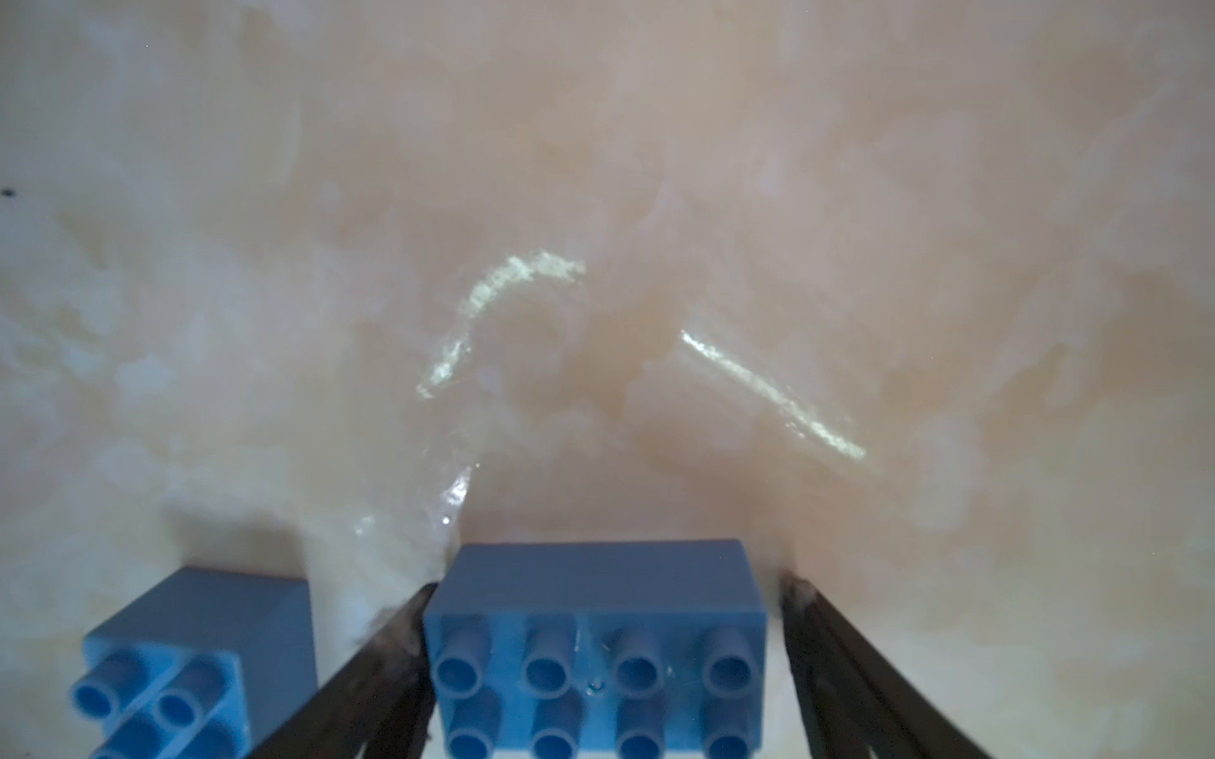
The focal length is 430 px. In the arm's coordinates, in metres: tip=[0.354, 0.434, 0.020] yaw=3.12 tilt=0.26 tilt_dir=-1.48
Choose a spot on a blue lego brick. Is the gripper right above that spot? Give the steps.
Blue lego brick: at (596, 630)
Spot straight below the gripper: (607, 616)
Error right in the picture ≈ -0.001 m
Error up in the picture ≈ 0.011 m (measured in the arm's xy plane; from this camera angle, the point appears below the landing spot)
Picture right, in the arm's axes = (cos(yaw), sin(yaw)) = (cos(3.12), sin(3.12)) = (-1.000, 0.022)
Picture up, in the arm's axes = (-sin(yaw), cos(yaw)) = (-0.022, -1.000)
Move = error right * picture right + error up * picture up = -0.001 * (-1.000, 0.022) + 0.011 * (-0.022, -1.000) = (0.001, -0.011) m
Goal = tip + move = (0.354, 0.434) + (0.001, -0.011) = (0.355, 0.423) m
Distance to move = sqrt(0.001^2 + (-0.011)^2) = 0.011 m
Lined up (within 0.02 m)? 0.011 < 0.02, so yes
